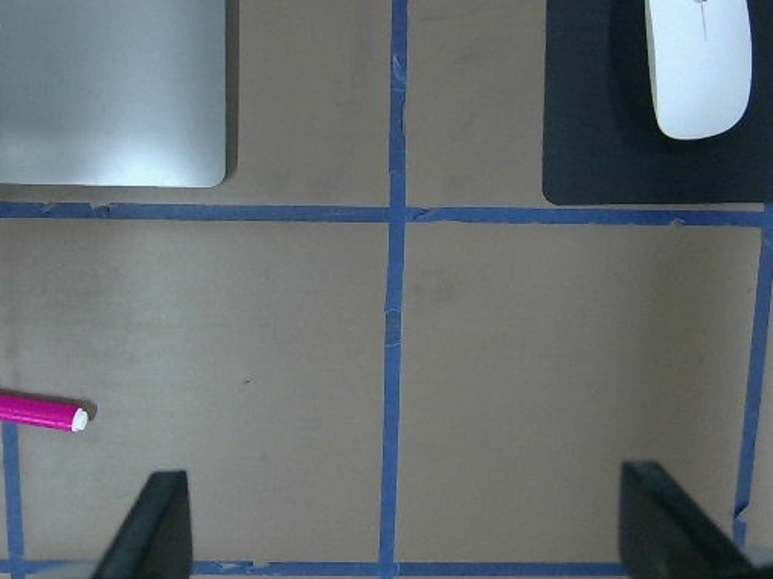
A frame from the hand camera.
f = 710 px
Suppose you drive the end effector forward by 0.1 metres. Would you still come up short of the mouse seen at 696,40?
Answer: Yep.
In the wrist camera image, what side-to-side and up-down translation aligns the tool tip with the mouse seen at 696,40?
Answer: 0.188 metres right and 0.137 metres up.
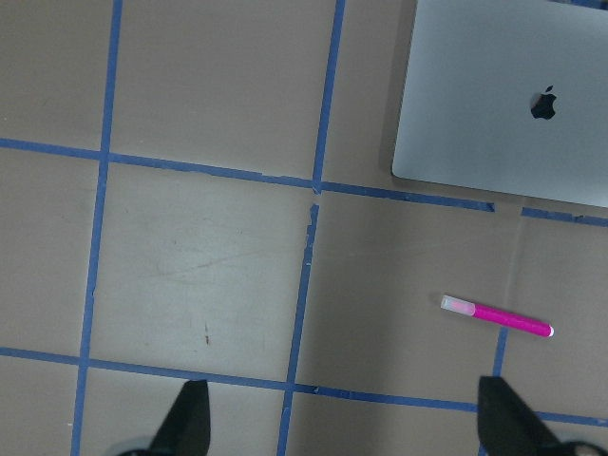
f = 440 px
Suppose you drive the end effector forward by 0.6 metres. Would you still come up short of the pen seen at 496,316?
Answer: Nope.
